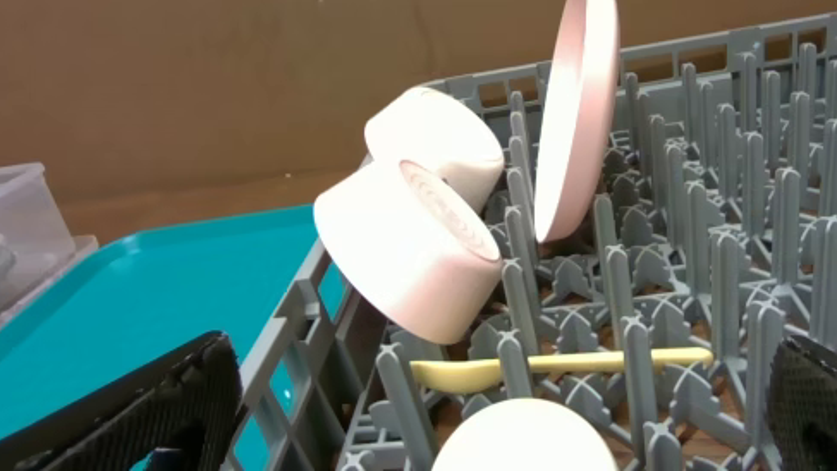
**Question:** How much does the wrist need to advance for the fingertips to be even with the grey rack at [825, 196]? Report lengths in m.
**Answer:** 0.278 m in the pointing direction.

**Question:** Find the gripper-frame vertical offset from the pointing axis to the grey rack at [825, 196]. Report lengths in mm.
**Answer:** Shift 117 mm down.

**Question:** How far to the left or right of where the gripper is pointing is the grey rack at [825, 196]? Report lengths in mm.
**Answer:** Estimate: 228 mm right.

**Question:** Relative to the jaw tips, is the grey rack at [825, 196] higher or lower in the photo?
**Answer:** In the photo, the grey rack at [825, 196] appears higher than the jaw tips.

